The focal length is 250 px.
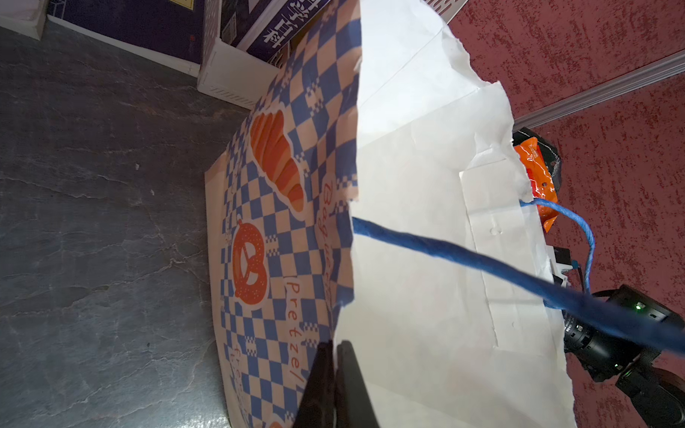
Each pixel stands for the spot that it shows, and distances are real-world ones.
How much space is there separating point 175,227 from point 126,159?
3.16 inches

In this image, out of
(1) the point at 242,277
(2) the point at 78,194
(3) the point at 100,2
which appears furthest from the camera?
(3) the point at 100,2

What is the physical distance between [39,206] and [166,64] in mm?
189

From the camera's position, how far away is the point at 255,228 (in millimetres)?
158

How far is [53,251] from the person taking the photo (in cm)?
21.3

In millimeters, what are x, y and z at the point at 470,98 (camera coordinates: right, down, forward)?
(115, -98, 231)

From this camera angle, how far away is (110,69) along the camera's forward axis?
0.851ft

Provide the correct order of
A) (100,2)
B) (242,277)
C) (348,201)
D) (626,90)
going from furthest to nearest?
(626,90)
(100,2)
(242,277)
(348,201)

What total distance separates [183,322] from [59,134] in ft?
0.671

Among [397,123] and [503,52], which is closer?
[397,123]

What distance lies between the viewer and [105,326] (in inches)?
8.94

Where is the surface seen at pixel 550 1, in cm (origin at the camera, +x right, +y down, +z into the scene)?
(40.2, -38.6, 49.7)

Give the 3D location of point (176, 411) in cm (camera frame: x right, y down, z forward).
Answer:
(-16.7, 18.5, 25.0)

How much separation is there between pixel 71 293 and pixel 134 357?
0.077 metres

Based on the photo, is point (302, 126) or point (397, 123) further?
point (397, 123)

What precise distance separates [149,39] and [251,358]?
33.8 centimetres

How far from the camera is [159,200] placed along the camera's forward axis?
0.269 metres

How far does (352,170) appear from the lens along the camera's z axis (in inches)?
3.42

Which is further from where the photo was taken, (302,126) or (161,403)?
(161,403)

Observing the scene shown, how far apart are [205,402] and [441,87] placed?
1.226 feet

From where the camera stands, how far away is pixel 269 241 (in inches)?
5.74

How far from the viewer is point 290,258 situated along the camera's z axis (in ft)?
0.433

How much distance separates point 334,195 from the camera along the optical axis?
0.302 ft
